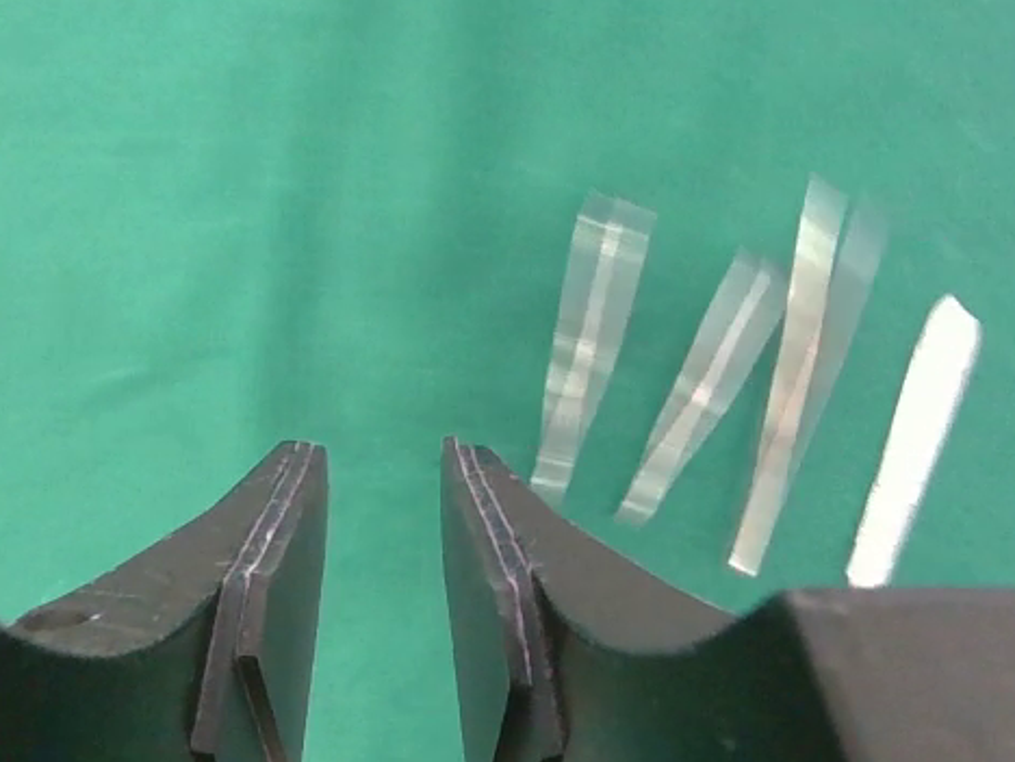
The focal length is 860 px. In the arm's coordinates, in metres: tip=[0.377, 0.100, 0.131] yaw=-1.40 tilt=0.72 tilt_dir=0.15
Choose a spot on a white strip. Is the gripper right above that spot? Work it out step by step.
White strip: at (948, 344)
Going straight down, the gripper lands at: (364, 342)
Error right in the picture ≈ 0.196 m
Error up in the picture ≈ 0.000 m
Picture right, in the arm's axes = (cos(yaw), sin(yaw)) = (cos(-1.40), sin(-1.40)) = (0.170, -0.985)
Picture up, in the arm's axes = (-sin(yaw), cos(yaw)) = (0.985, 0.170)
Move = error right × picture right + error up × picture up = 0.196 × (0.170, -0.985) + 0.000 × (0.985, 0.170) = (0.033, -0.193) m
Target = tip + move = (0.377, 0.100) + (0.033, -0.193) = (0.410, -0.093) m
Length of the move = √(0.033² + (-0.193)²) = 0.196 m
Lined up (within 0.02 m)? 0.196 ≥ 0.02, so no
